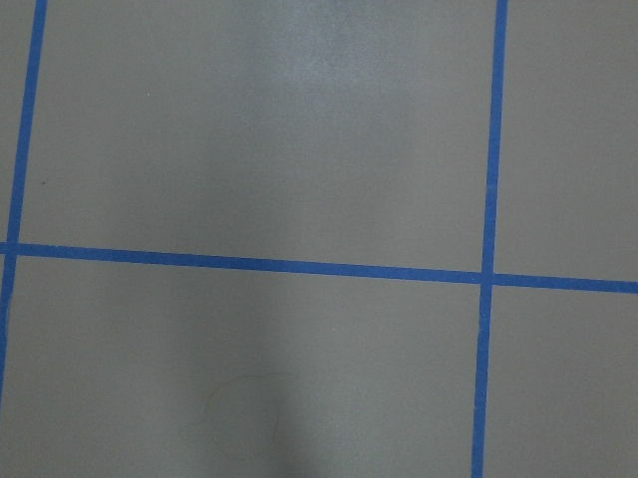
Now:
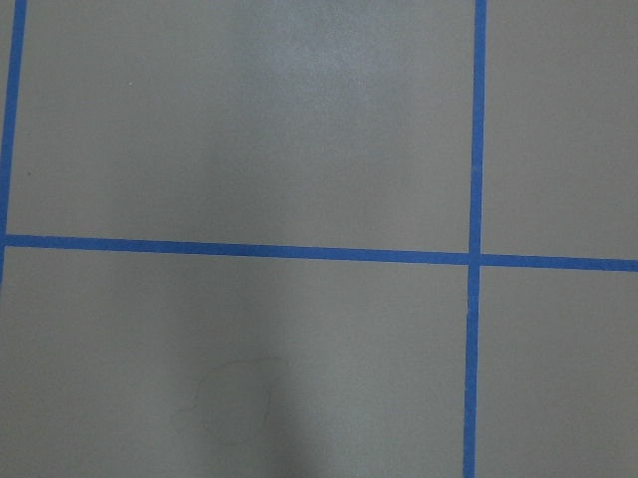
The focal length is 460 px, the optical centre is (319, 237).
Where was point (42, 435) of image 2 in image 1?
[50, 445]
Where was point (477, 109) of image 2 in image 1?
[493, 128]
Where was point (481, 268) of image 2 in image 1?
[494, 287]
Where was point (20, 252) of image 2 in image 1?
[31, 261]
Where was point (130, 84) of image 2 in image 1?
[146, 94]
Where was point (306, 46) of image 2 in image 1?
[324, 61]
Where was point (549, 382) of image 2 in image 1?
[559, 404]
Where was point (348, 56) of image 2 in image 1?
[366, 72]
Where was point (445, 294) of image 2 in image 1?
[457, 313]
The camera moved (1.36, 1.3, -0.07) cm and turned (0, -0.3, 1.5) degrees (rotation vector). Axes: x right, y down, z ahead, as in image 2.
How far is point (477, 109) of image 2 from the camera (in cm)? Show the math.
Same point in image 1: (493, 128)
Lens distortion: small
Without the rotation = (493, 128) rotated by (0, 0.3, -1.5) degrees = (493, 123)
Parallax in x = 493 - 477 = 16 px
Pixels from centre = 493 - 319 = 174 px
Depth = (focal length * move right - pixels from centre * move ahead) / parallax = (460 * 1.36 - 174 * (-0.07)) / 16 = (625.6 - (-12.18)) / 16 = 637.78 / 16 = 39.9 cm
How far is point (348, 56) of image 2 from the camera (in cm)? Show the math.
Same point in image 1: (366, 72)
Lens distortion: small
Without the rotation = (366, 72) rotated by (0, 0.3, -1.5) degrees = (364, 71)
Parallax in x = 364 - 348 = 16 px
Pixels from centre = 364 - 319 = 45 px
Depth = (focal length * move right - pixels from centre * move ahead) / parallax = (460 * 1.36 - 45 * (-0.07)) / 16 = (625.6 - (-3.15)) / 16 = 628.75 / 16 = 39.3 cm
